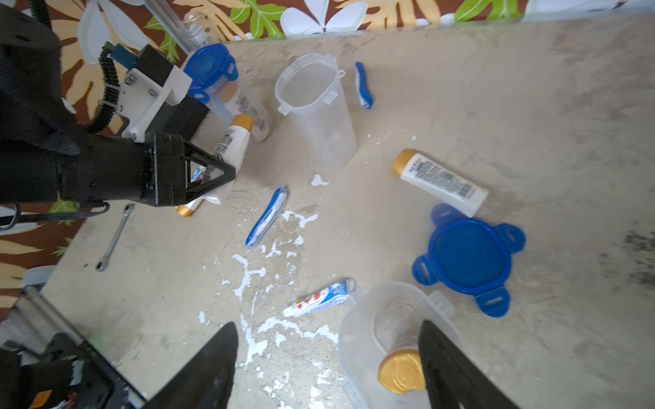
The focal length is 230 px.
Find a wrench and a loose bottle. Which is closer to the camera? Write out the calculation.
Wrench: pixel (115, 237), depth ≈ 49.2 cm
Loose bottle: pixel (439, 184), depth ≈ 29.4 cm
Compare the depths: 29.4 < 49.2
Closer: loose bottle
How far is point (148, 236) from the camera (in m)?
0.465
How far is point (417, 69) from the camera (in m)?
0.405
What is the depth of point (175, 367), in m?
0.348
